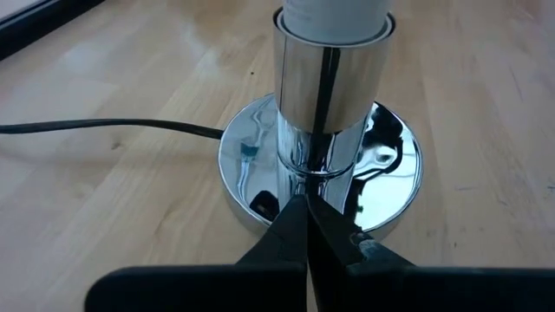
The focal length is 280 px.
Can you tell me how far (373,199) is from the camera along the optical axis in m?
0.13

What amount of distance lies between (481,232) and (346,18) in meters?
0.12

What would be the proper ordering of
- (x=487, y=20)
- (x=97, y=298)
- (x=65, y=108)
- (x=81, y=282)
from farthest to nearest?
1. (x=487, y=20)
2. (x=65, y=108)
3. (x=81, y=282)
4. (x=97, y=298)

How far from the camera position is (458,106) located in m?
0.19

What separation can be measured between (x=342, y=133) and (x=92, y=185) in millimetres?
130

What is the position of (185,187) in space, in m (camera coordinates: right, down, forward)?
(-0.049, 0.015, 0.146)

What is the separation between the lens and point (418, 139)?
0.17 meters

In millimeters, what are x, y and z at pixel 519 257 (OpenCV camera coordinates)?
(105, 43, 121)

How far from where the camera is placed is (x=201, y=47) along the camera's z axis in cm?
24.9

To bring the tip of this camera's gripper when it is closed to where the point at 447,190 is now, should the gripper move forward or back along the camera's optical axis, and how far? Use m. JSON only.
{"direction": "forward", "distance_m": 0.035}

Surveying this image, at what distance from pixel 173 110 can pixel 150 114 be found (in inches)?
0.60

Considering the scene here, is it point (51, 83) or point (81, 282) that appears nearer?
point (81, 282)

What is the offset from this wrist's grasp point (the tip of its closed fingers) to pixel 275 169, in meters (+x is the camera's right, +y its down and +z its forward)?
(-0.012, -0.014, 0.027)

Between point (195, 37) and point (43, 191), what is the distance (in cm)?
18.2

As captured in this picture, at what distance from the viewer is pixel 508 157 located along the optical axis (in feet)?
0.52

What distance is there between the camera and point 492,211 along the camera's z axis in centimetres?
13.6

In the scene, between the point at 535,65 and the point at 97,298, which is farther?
the point at 535,65

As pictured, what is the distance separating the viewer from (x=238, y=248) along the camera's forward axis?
0.407 ft

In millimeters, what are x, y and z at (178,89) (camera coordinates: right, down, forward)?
(-75, -51, 207)

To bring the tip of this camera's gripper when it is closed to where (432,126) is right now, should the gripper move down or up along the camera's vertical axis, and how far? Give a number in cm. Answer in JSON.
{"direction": "up", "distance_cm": 4.0}

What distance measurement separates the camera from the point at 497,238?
12.7 cm

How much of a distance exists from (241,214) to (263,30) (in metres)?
0.21

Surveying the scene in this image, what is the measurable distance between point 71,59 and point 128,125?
12.7 cm

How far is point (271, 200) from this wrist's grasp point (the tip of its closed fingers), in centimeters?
2.0

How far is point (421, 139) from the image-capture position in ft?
0.56

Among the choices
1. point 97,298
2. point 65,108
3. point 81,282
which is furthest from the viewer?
point 65,108
